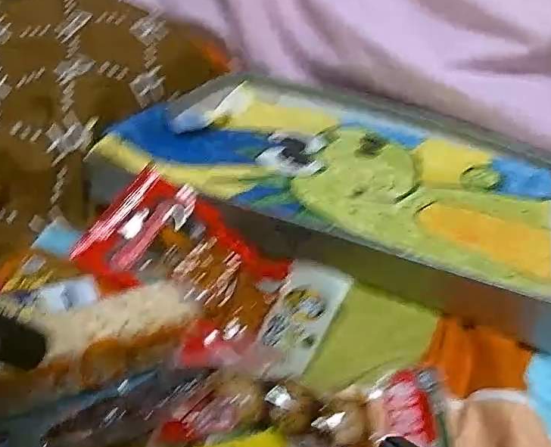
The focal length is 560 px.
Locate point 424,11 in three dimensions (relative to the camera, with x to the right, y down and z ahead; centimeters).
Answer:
(15.7, -22.0, 53.7)

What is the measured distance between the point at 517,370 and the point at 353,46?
0.366 m

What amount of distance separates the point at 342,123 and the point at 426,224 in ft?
0.573

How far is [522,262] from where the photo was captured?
0.384m

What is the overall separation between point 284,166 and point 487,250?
7.05 inches

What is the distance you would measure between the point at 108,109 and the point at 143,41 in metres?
0.090

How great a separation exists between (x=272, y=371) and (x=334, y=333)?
0.154 feet

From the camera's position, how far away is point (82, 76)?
42.7 centimetres

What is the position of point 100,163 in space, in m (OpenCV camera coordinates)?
(-0.123, -0.045, 0.385)

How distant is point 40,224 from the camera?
39.6 cm

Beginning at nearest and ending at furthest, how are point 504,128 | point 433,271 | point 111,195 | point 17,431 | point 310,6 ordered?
point 17,431, point 433,271, point 111,195, point 504,128, point 310,6

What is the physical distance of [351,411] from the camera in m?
0.266

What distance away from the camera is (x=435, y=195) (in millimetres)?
454

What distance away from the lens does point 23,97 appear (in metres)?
0.420

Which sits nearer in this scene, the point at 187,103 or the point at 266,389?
the point at 266,389

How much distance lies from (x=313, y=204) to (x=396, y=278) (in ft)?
0.369

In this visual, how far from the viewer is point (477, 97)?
509 millimetres

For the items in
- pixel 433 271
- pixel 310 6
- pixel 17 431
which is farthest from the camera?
pixel 310 6

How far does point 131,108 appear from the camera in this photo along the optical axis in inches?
17.72

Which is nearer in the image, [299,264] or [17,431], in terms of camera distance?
[17,431]

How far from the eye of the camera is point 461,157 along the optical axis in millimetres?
507

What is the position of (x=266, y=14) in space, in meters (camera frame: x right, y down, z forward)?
(-0.004, -0.229, 0.585)
